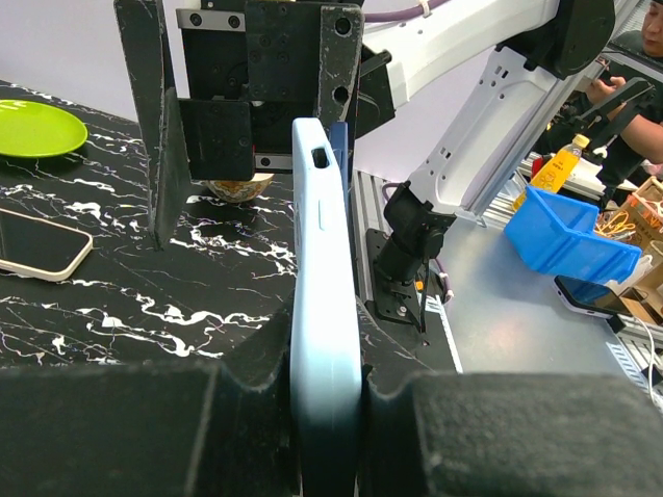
the point at 21,218 z-depth ... 46 centimetres
distance from camera to the point at 83,186 ... 55 centimetres
closest between the point at 427,63 and the point at 109,195 ... The point at 427,63
which farther the point at 126,166 or the point at 95,63 ... The point at 95,63
Distance (the point at 21,218, the point at 126,166) ... 18 centimetres
the point at 73,139 distance from lens ... 60 centimetres
true distance the point at 109,195 to the point at 95,63 ... 33 centimetres
